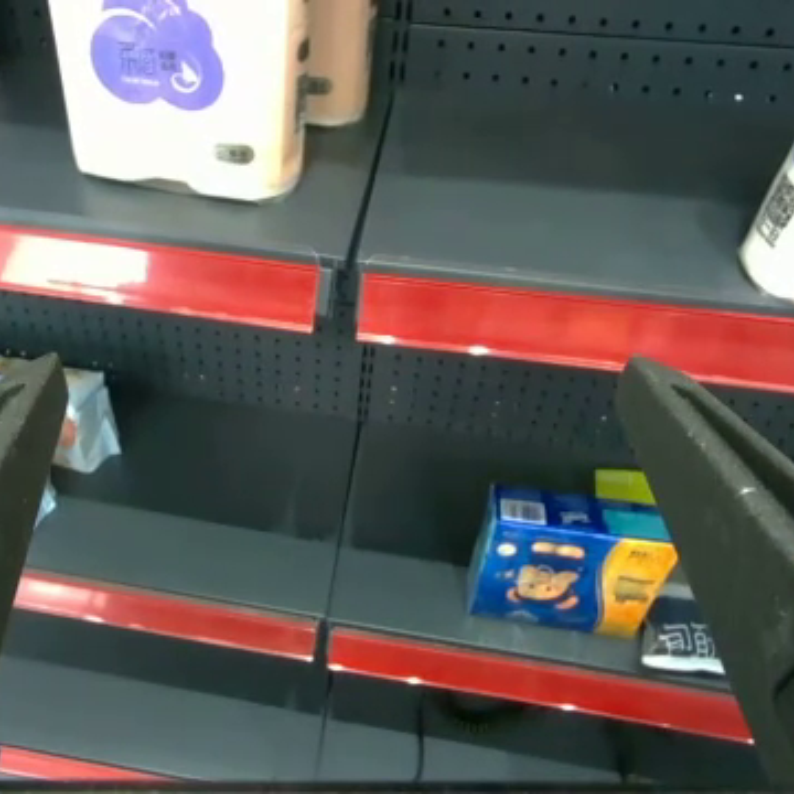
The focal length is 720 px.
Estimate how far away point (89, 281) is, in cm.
43.2
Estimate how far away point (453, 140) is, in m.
0.541
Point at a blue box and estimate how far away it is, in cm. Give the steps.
Position in the image: (570, 563)
Edge pixels: (477, 548), (669, 575)
Size in the image = sqrt((669 - 477)^2 + (575 - 548)^2) = 194 px
Physical size ≈ 16.2 cm
Distance from the camera = focal length * physical size / size in the image = 720 * 16.2 / 194 = 60.1 cm
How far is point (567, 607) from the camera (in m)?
0.654
